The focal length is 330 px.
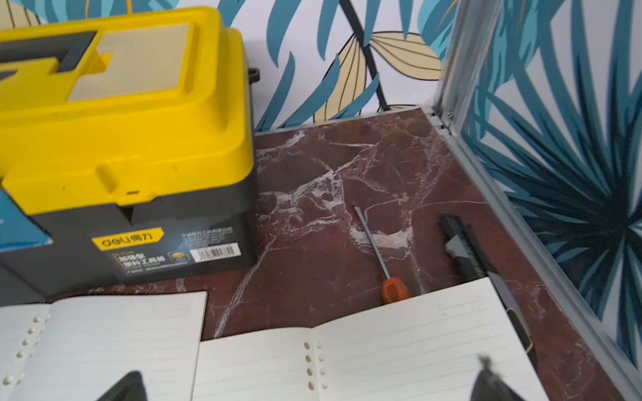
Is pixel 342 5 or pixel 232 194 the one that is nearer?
pixel 232 194

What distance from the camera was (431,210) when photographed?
36.8cm

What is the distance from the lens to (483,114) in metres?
0.47

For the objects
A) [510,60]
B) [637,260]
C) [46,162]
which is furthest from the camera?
[510,60]

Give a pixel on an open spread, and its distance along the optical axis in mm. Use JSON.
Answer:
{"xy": [352, 393], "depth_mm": 248}

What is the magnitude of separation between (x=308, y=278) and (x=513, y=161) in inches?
11.78

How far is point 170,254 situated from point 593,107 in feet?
1.32

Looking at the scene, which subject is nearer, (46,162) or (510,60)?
(46,162)

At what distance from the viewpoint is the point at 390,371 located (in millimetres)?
247

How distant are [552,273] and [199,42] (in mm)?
407

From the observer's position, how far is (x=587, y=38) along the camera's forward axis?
30.9 centimetres

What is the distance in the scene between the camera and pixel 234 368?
0.26 metres

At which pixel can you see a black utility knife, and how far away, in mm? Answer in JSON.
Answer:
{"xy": [470, 252], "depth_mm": 321}

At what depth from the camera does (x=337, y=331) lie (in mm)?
275

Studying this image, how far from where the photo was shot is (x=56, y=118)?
181 millimetres

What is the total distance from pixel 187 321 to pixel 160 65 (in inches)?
7.84

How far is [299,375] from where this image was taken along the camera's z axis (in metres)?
0.26

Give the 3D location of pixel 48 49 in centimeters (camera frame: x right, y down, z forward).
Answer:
(-21.5, -11.1, 24.8)

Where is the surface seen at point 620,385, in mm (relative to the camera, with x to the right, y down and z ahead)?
(232, 134, 266)

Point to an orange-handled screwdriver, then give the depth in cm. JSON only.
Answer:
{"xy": [379, 256], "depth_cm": 32.2}
